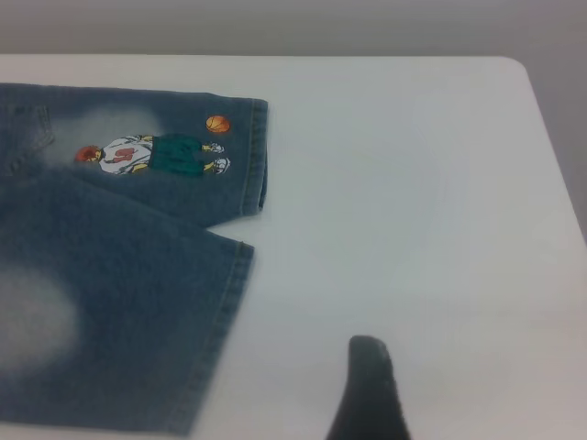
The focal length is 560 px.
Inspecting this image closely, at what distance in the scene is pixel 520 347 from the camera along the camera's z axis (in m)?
0.486

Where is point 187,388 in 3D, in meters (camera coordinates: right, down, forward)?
(-0.084, 0.136, 0.466)

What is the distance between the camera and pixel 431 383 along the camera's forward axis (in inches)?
18.38

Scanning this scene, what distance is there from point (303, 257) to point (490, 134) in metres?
0.278

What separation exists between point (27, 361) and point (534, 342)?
0.434 meters

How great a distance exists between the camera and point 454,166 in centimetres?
62.1

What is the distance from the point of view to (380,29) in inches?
30.60

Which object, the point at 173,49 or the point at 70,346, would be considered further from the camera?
the point at 173,49

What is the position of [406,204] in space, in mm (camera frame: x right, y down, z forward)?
(124, -21, 588)

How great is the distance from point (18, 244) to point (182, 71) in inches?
12.45

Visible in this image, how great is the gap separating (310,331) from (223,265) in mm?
109

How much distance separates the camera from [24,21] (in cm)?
81.3

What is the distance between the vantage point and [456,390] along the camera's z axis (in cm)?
46.4

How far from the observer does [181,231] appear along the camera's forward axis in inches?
22.18

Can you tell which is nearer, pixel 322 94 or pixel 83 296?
pixel 83 296

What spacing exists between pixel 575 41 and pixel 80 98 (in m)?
0.646

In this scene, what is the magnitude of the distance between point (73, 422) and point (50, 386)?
0.038 meters

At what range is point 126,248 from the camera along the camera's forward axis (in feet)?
1.795

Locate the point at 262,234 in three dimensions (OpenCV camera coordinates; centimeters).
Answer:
(-2.6, 1.0, 56.8)

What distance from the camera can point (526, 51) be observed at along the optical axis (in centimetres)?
77.7

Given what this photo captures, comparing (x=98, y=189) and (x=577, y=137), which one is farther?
(x=577, y=137)
